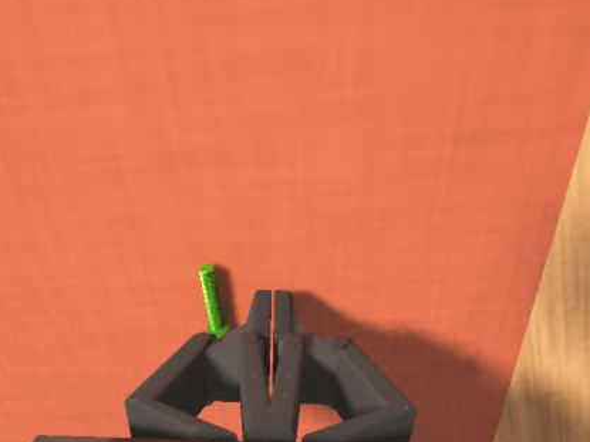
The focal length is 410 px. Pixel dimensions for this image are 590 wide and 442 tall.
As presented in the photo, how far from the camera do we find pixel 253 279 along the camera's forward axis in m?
0.167

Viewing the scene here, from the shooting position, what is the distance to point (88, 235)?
153mm

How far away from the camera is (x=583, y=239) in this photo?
0.162 m

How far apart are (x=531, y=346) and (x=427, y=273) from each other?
6.7 centimetres

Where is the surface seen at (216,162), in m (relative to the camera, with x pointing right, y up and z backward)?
(-0.028, 0.021, -0.139)

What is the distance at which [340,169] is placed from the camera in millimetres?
143

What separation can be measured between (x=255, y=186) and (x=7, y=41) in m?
0.089

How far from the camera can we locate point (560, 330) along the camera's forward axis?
7.37 inches

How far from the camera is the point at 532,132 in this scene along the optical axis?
13.8 centimetres

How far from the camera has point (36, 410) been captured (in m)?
0.206

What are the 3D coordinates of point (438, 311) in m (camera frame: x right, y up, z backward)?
(0.060, -0.038, -0.179)

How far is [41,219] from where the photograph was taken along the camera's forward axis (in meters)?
0.148

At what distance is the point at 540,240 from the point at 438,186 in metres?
0.048
